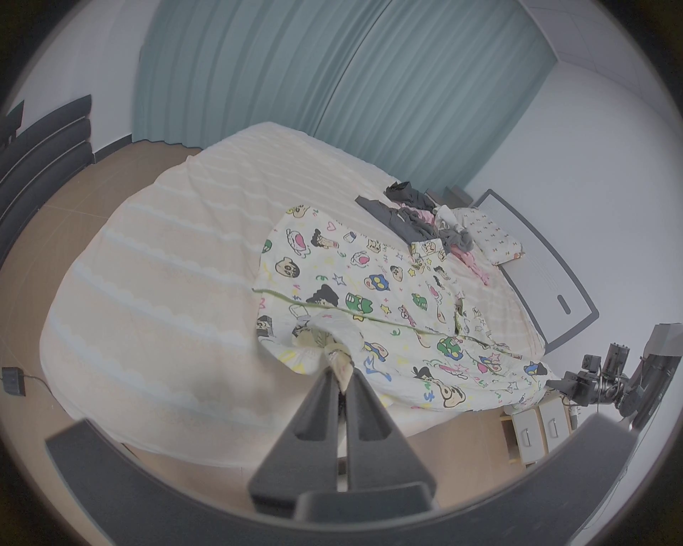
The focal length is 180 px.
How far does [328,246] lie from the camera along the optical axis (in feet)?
1.199

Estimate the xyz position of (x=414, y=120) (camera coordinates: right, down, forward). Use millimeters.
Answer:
(625, -1281, 1205)

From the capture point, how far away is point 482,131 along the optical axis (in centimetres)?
123.1

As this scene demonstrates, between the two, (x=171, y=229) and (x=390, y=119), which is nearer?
(x=171, y=229)

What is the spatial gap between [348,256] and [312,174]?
1.302 feet

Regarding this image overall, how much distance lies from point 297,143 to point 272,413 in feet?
3.331

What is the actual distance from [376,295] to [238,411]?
0.266 metres

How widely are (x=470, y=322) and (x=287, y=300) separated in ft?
1.493

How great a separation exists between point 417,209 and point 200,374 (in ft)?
3.076

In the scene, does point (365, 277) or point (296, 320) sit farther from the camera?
point (365, 277)

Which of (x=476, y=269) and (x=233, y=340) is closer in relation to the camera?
(x=233, y=340)

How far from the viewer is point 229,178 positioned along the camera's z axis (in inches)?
14.49

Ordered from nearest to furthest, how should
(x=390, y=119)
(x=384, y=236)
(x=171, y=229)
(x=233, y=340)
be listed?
(x=233, y=340) < (x=171, y=229) < (x=384, y=236) < (x=390, y=119)

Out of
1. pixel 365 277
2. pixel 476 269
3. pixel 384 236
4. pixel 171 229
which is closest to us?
pixel 171 229

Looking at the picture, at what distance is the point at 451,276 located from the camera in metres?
0.533

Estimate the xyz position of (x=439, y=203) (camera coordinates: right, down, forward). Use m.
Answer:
(0.993, -0.691, 1.644)

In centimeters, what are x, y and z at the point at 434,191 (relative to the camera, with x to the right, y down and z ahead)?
(102.8, -89.8, 179.1)

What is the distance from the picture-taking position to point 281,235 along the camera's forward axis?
1.055 feet

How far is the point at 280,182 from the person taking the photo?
1.501 ft

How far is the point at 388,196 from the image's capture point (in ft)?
2.586

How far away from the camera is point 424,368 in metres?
0.228

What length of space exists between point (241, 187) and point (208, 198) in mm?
89

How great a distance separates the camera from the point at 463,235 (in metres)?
0.699
